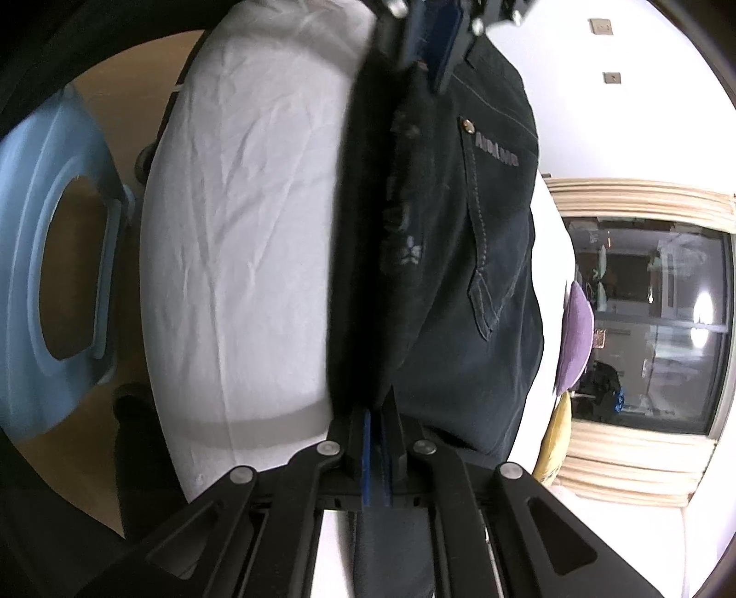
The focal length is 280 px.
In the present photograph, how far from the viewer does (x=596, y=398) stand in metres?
2.041

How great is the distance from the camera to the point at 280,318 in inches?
4.48

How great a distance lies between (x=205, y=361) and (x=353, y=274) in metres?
0.074

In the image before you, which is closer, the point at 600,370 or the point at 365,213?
the point at 365,213

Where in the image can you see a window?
[652, 322]

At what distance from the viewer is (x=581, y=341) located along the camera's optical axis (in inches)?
34.21

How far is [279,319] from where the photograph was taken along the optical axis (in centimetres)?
11.4

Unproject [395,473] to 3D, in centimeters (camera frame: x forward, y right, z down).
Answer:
(7.8, 0.8, 4.7)

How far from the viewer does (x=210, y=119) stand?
8.2 cm

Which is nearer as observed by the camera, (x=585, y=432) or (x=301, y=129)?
(x=301, y=129)

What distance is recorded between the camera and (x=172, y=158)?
0.080 meters

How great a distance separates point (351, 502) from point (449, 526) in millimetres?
33

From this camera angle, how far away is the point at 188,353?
9.6 centimetres

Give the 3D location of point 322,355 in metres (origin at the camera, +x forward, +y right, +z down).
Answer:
(0.126, -0.021, 0.016)

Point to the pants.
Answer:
(460, 275)

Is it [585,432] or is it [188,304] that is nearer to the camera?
[188,304]

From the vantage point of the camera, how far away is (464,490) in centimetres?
6.2

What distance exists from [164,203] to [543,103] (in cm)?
202.1

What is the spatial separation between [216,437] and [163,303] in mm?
60
